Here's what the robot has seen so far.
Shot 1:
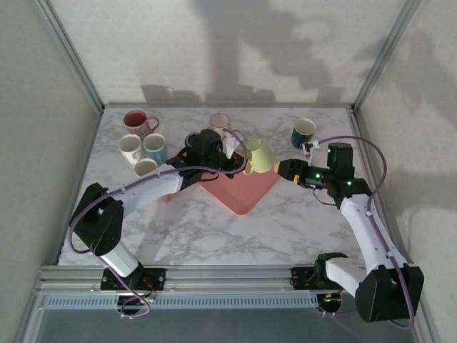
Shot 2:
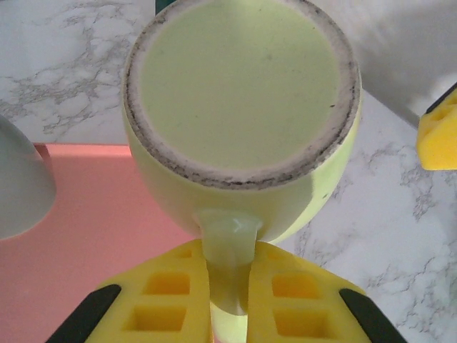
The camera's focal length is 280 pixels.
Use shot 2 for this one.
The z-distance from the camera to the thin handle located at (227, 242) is 0.070 m.
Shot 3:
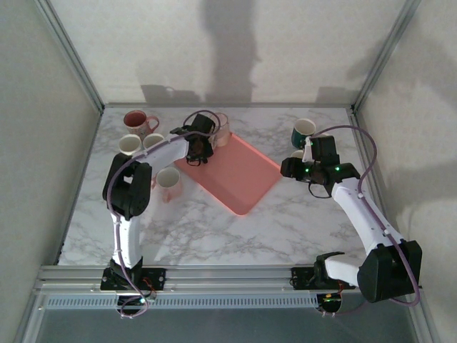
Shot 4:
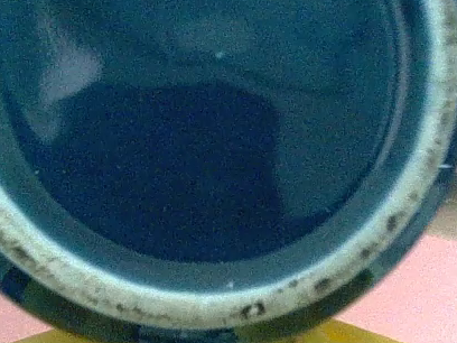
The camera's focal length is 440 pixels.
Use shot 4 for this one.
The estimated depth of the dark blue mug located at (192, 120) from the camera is 0.055 m.
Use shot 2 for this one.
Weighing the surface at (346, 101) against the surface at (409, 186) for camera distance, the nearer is the surface at (346, 101).
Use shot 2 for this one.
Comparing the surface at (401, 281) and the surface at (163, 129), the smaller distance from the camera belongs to the surface at (163, 129).
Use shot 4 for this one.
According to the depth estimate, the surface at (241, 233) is 0.057 m from the camera.
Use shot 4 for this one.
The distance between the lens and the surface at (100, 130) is 0.054 m.
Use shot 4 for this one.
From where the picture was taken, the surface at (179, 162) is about 0.055 m away.
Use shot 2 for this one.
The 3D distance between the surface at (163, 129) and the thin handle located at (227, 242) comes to 0.032 m.
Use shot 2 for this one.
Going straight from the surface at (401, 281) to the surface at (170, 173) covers 0.369 m.
